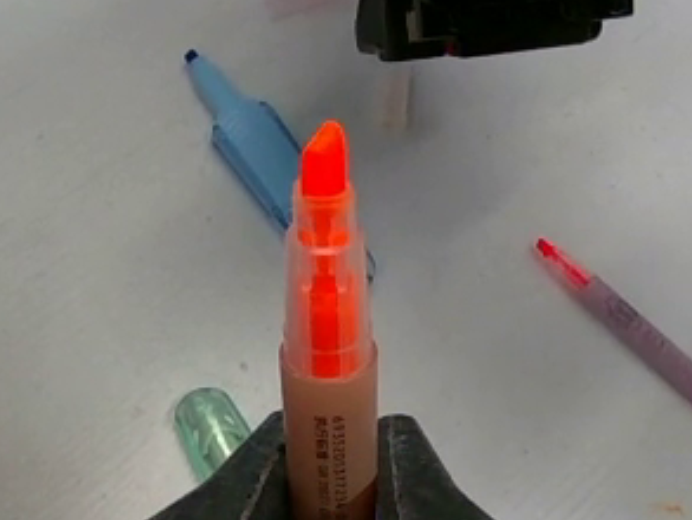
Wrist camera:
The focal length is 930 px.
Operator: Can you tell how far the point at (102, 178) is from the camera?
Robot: 35.4 centimetres, roughly.
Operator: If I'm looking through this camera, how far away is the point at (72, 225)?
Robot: Depth: 34.5 centimetres.
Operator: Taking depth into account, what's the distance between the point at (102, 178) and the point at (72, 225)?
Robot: About 2.2 centimetres.
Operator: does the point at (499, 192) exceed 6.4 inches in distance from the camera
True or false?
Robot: True
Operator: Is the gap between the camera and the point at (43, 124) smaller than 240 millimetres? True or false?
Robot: False
